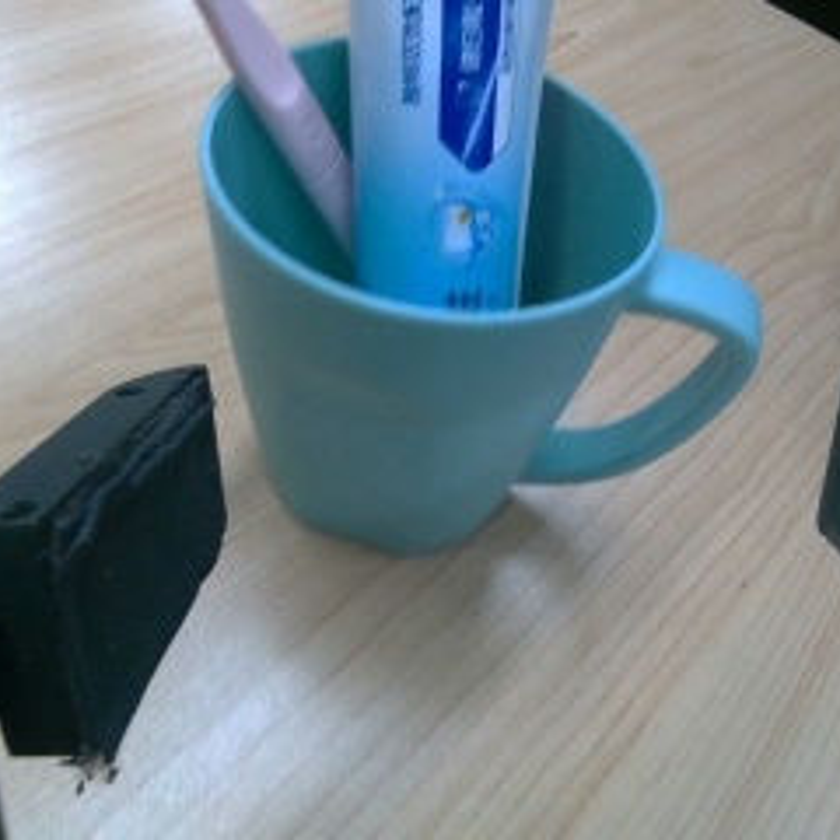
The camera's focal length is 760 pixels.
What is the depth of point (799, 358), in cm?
28.0
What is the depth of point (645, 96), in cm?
37.2
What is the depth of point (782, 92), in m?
0.40
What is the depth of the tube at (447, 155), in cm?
15.0
